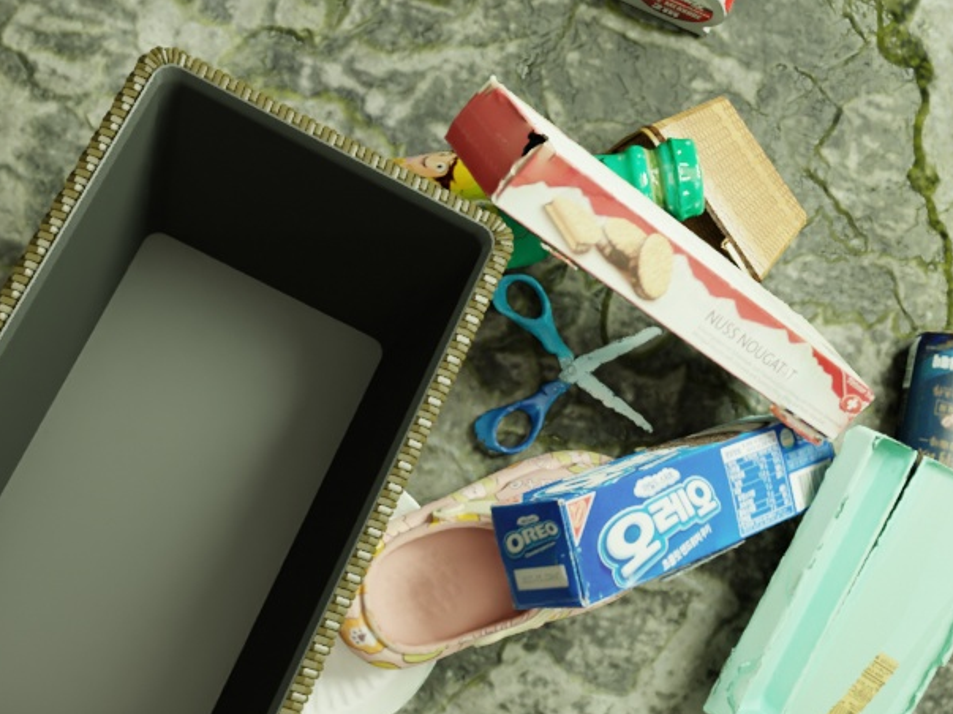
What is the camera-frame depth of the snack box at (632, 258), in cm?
73.7
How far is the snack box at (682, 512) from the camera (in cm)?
77.9
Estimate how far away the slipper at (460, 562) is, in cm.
78.3
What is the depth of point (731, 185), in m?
0.81
